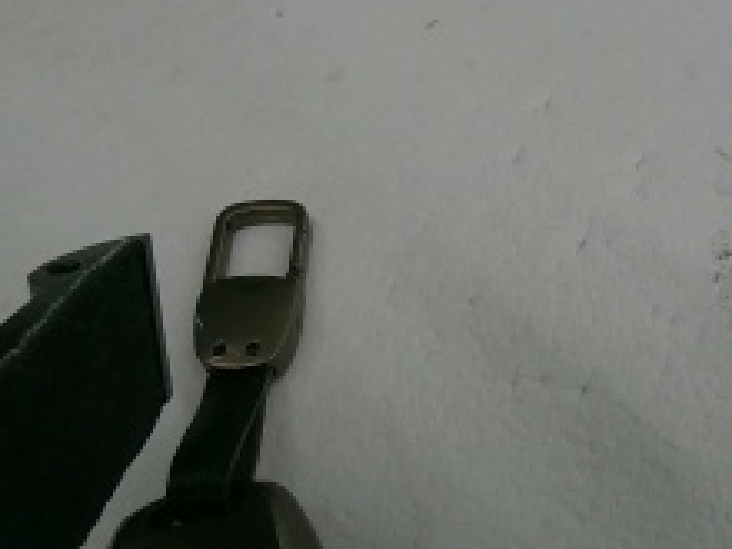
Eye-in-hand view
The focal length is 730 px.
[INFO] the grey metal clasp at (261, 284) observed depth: 6.0in.
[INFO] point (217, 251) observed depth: 6.3in.
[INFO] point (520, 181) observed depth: 6.5in.
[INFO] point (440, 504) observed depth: 5.2in.
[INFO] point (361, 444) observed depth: 5.5in.
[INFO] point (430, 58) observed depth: 7.5in.
